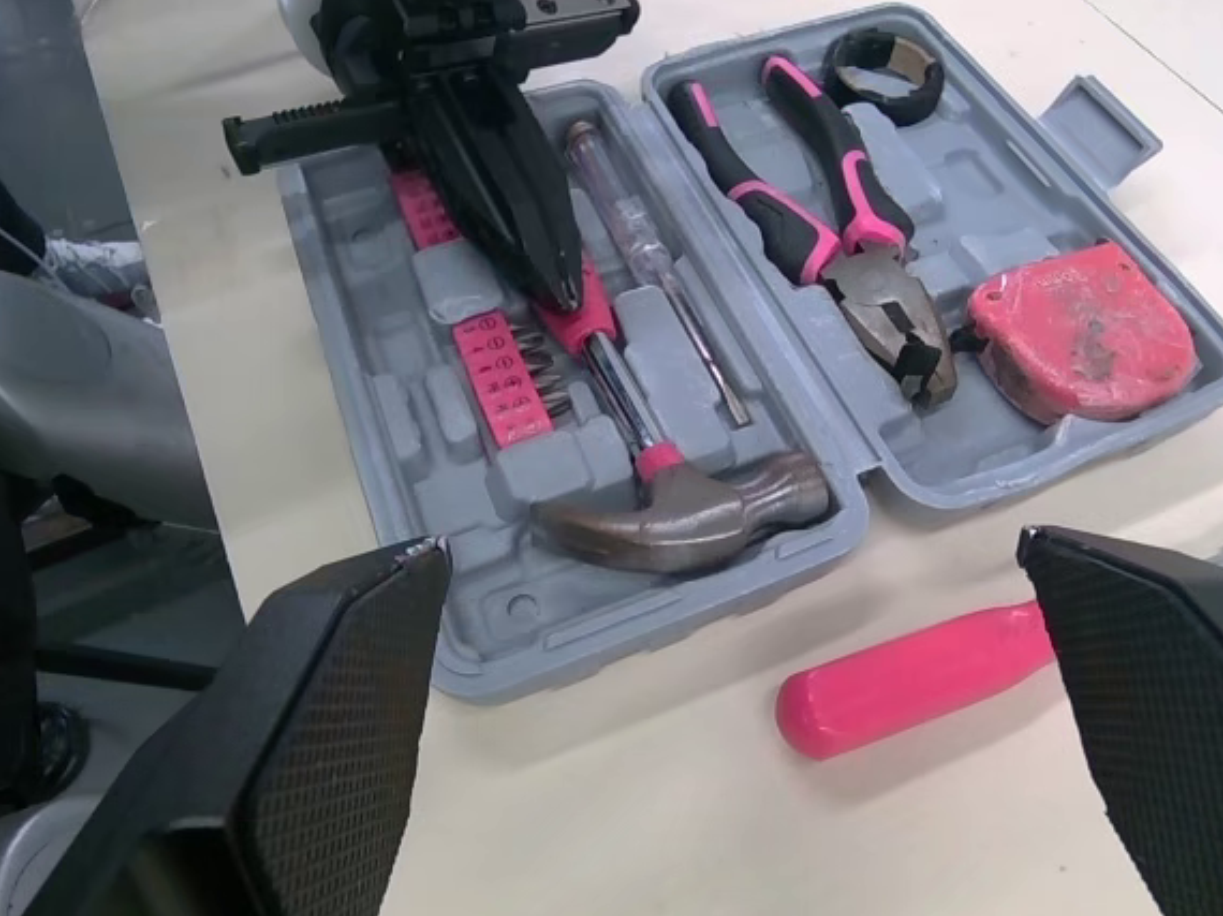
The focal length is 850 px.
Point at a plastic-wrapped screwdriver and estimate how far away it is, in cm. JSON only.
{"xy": [619, 204], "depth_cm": 27.5}
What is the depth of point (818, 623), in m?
0.22
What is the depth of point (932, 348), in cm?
23.4
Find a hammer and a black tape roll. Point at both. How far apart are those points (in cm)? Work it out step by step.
Hammer: pixel (700, 520), depth ≈ 21.3 cm
Black tape roll: pixel (861, 50), depth ≈ 32.0 cm
Difference across the image ≈ 18.7 cm
Depth difference = 32.0 − 21.3 = 10.7 cm
Distance = √(difference across the image² + depth difference²) = √(18.7² + 10.7²) = 21.5 cm
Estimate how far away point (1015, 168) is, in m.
0.29
